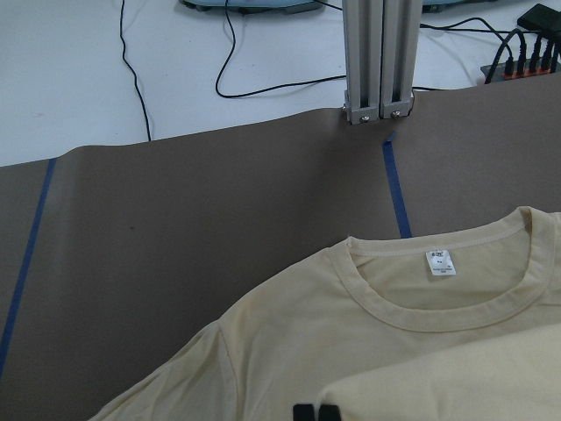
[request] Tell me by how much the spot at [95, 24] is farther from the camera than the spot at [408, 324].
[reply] 0.482 m.
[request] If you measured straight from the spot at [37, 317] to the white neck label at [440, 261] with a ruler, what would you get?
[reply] 0.390 m.
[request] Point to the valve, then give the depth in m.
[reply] Not in this picture.
